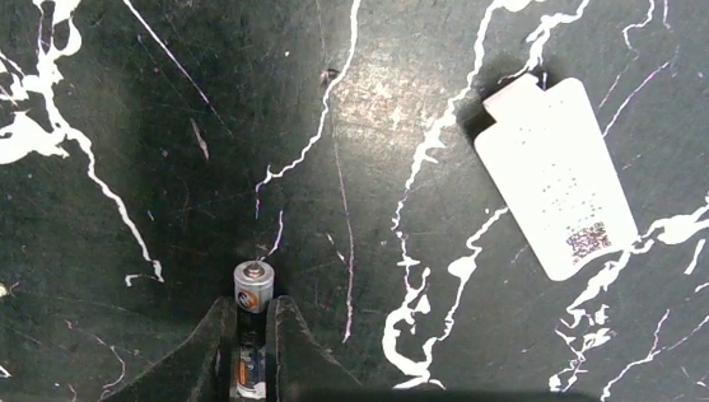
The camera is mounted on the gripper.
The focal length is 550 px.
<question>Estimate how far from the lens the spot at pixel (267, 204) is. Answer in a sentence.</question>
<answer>The spot at pixel (267, 204) has a depth from the camera of 13.2 centimeters.</answer>
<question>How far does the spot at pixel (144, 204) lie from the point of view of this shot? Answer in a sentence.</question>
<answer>The spot at pixel (144, 204) appears at a camera distance of 12.7 centimeters.</answer>
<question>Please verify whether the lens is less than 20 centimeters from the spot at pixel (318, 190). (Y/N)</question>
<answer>Y</answer>
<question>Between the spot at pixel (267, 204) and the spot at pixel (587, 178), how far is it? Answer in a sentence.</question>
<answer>A string stretched from the spot at pixel (587, 178) to the spot at pixel (267, 204) would measure 7.5 centimeters.</answer>
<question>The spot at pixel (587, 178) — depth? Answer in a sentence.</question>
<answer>In camera coordinates, the spot at pixel (587, 178) has a depth of 13.7 centimeters.</answer>
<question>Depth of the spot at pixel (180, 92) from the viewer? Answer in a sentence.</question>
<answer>The spot at pixel (180, 92) is at a depth of 11.6 centimeters.</answer>
